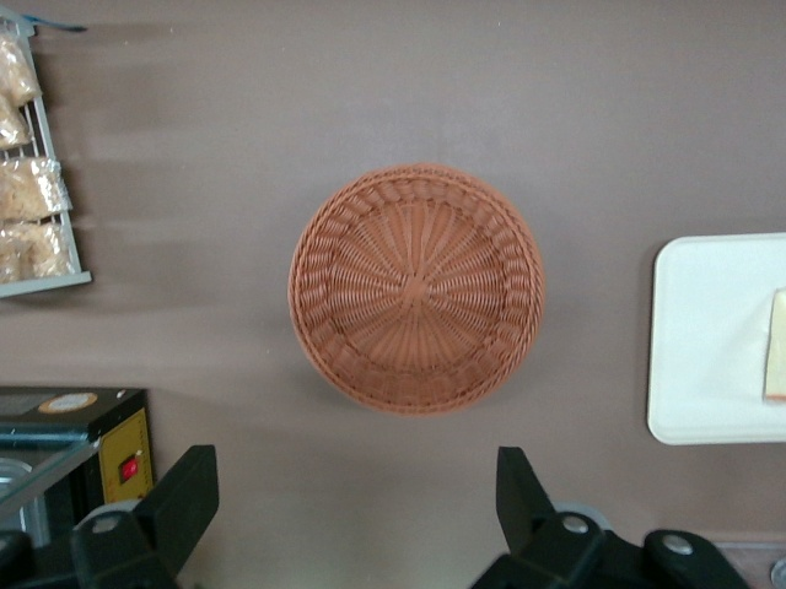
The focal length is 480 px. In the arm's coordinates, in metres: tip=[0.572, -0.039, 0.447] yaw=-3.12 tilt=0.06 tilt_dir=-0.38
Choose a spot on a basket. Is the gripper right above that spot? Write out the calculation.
Basket: at (415, 287)
Spot straight below the gripper: (404, 293)
Gap right in the image ~ 0.014 m
Gap up in the image ~ 0.008 m
Image right, in the arm's axes = (cos(yaw), sin(yaw)) = (cos(-3.12), sin(-3.12)) = (-1.000, -0.022)
Image up, in the arm's axes = (-sin(yaw), cos(yaw)) = (0.022, -1.000)
Move = gap right * image right + gap up * image up = 0.014 * (-1.000, -0.022) + 0.008 * (0.022, -1.000) = (-0.014, -0.008) m
New position = tip + move = (0.572, -0.039) + (-0.014, -0.008) = (0.558, -0.047) m
Length of the move = sqrt((-0.014)**2 + (-0.008)**2) = 0.016 m
Lined up (within 0.02 m)? 0.016 < 0.02, so yes
